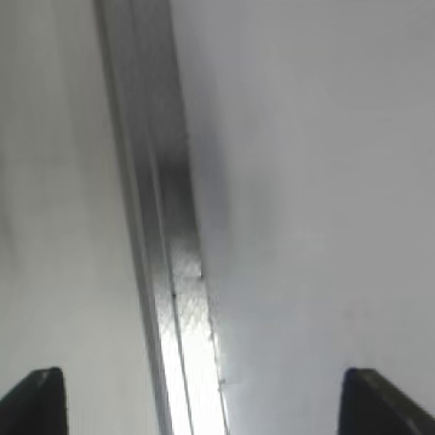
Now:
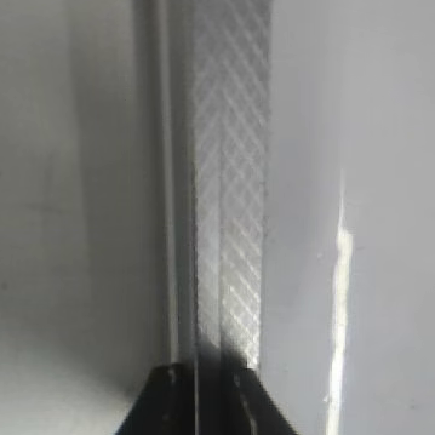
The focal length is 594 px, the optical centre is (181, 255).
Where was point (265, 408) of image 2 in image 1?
on the gripper
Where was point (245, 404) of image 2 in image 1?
on the gripper
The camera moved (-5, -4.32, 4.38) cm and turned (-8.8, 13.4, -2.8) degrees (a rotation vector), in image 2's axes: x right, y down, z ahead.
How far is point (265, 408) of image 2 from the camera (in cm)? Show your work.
Same point in image 1: it moves with the camera, so can't triangulate
Estimated depth ≈ 9.9 cm
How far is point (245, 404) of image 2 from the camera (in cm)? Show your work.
Same point in image 1: it moves with the camera, so can't triangulate
Estimated depth ≈ 10.0 cm
